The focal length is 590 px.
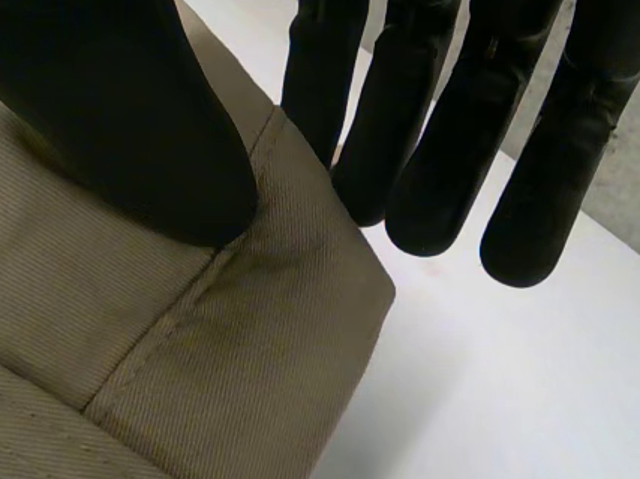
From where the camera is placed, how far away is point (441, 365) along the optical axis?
0.389 meters

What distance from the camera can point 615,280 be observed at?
0.538m

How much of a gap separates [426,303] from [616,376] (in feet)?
0.557

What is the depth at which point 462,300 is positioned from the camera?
0.440 metres

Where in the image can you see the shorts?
(45, 336)

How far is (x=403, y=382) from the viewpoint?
36.8 centimetres

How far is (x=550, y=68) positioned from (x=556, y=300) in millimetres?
255

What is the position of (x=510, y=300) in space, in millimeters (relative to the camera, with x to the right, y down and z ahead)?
(151, 48, 461)

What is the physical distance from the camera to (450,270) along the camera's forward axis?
0.458 metres

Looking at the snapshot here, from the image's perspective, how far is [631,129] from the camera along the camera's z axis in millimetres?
573

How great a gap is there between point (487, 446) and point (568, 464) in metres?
0.063

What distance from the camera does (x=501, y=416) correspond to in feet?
1.246

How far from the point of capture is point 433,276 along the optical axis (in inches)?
17.48

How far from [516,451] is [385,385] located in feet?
0.313

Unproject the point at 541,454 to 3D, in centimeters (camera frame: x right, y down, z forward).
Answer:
(14.4, 14.0, 37.2)
